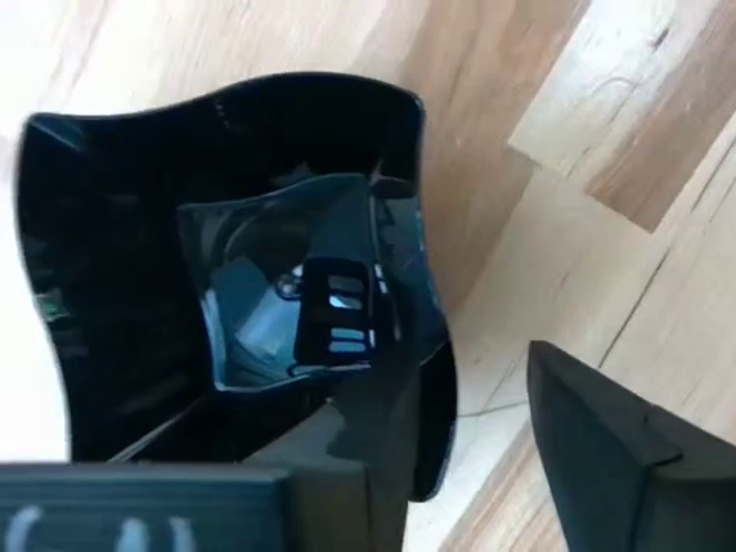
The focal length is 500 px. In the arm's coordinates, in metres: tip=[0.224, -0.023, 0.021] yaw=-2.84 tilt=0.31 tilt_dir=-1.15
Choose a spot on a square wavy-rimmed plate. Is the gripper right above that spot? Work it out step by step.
Square wavy-rimmed plate: at (216, 262)
Spot straight below the gripper: (477, 348)
Gap right in the image ≈ -0.059 m
Gap up in the image ≈ 0.023 m
Image right, in the arm's axes = (cos(yaw), sin(yaw)) = (cos(-2.84), sin(-2.84)) = (-0.955, -0.297)
Image up, in the arm's axes = (-sin(yaw), cos(yaw)) = (0.297, -0.955)
Move = gap right × image right + gap up × image up = -0.059 × (-0.955, -0.297) + 0.023 × (0.297, -0.955) = (0.063, -0.004) m
New position = tip + move = (0.224, -0.023) + (0.063, -0.004) = (0.287, -0.027) m
Length of the move = √(0.063² + (-0.004)²) = 0.063 m
Lined up (within 0.02 m)? 0.063 ≥ 0.02, so no
